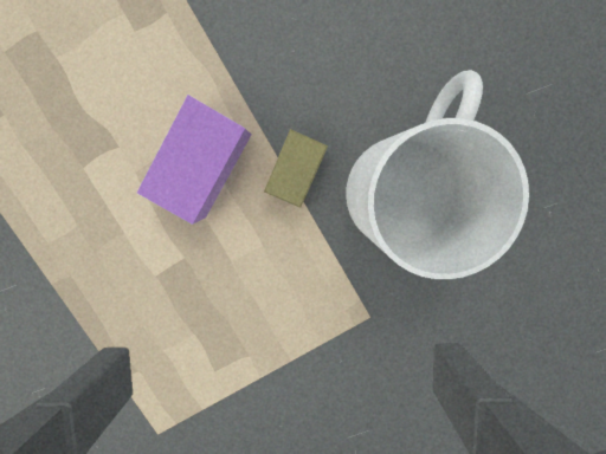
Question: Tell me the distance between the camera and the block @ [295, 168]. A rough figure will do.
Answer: 257mm

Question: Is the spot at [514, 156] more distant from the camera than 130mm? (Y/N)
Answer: Y

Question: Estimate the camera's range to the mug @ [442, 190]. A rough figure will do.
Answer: 283mm

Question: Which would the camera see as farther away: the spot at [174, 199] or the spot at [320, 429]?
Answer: The spot at [320, 429]

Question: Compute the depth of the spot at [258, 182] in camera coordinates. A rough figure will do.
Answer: 283mm

